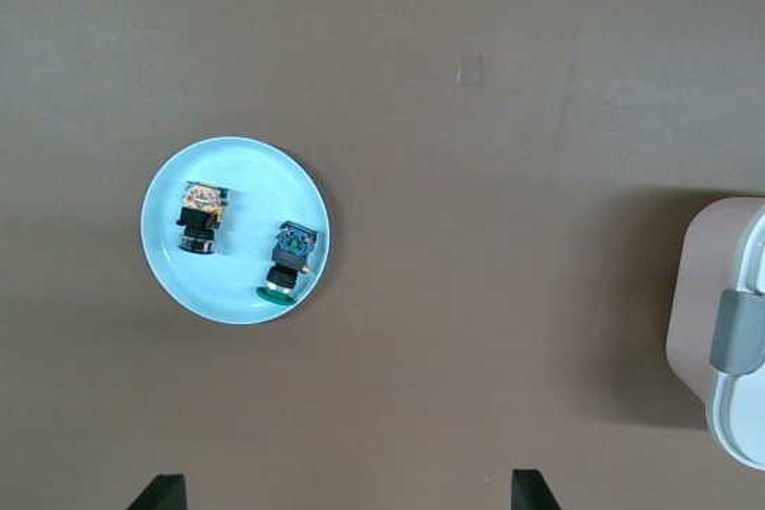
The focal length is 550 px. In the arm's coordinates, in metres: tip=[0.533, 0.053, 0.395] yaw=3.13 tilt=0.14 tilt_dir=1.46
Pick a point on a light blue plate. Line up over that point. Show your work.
Light blue plate: pixel (271, 191)
Going straight down, the gripper lands at: (382, 246)
Offset right in the image ≈ -0.108 m
Offset up in the image ≈ 0.058 m
Image right, in the arm's axes = (cos(yaw), sin(yaw)) = (cos(3.13), sin(3.13)) = (-1.000, 0.012)
Image up, in the arm's axes = (-sin(yaw), cos(yaw)) = (-0.012, -1.000)
Move = offset right × image right + offset up × image up = -0.108 × (-1.000, 0.012) + 0.058 × (-0.012, -1.000) = (0.107, -0.059) m
Target = tip + move = (0.533, 0.053) + (0.107, -0.059) = (0.640, -0.006) m
Distance to move = √(0.107² + (-0.059)²) = 0.122 m
Lined up to begin with (within 0.02 m)? 0.122 ≥ 0.02, so no
